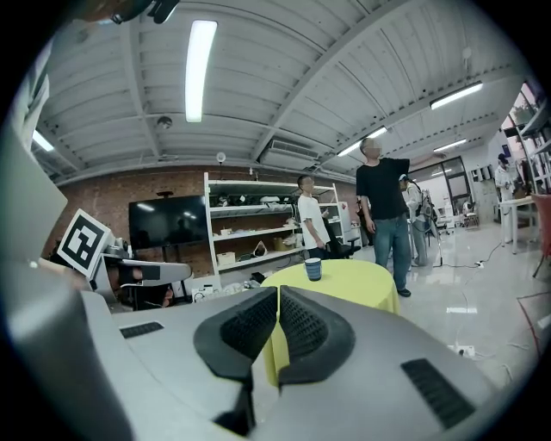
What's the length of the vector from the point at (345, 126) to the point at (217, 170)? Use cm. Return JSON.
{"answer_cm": 375.4}

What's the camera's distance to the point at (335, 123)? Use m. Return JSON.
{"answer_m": 2.840}

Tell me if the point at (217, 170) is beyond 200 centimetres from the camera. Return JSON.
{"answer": true}

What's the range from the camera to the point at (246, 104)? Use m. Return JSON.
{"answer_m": 2.074}

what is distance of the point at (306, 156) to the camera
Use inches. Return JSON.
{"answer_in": 145.1}

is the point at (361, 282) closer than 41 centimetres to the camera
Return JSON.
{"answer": false}

